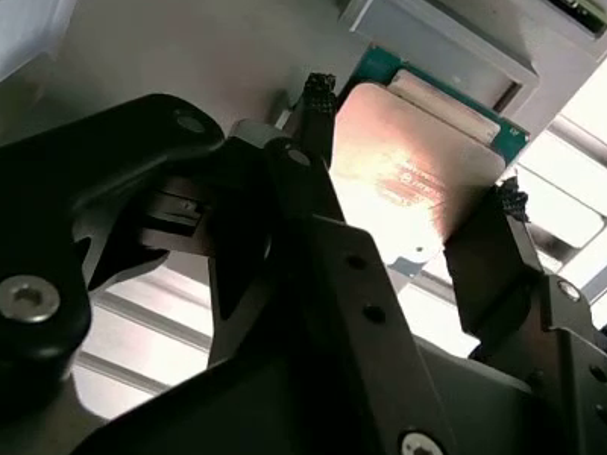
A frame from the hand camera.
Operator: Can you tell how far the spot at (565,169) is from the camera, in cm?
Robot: ~20.0 cm.
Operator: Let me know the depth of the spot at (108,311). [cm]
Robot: ~26.1 cm.
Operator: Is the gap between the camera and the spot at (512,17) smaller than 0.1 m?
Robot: No.
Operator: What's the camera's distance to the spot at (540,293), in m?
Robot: ~0.114 m.
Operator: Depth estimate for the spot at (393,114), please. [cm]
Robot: ~13.3 cm.
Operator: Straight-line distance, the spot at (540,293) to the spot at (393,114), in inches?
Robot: ~2.0 in.
